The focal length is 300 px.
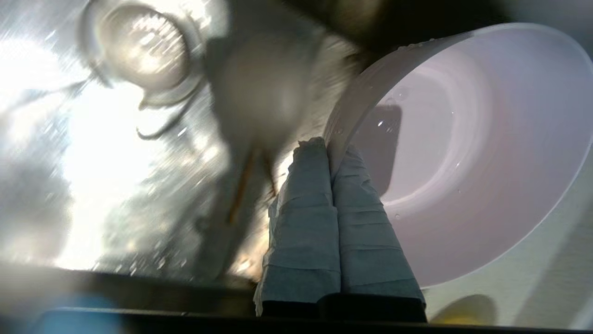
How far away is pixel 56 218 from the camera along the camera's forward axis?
1.067ft

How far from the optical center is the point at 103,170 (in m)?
0.329

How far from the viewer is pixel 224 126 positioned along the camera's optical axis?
1.258ft

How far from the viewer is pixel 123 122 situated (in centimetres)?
32.7

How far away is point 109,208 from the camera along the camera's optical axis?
1.124 ft

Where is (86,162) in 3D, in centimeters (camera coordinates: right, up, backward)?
(-22.8, 0.7, -32.0)

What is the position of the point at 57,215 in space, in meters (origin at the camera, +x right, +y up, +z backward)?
(-0.264, -0.052, -0.325)

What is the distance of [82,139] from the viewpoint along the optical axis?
315 mm

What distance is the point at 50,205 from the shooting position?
32.0 centimetres

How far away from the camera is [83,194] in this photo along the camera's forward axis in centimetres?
32.6
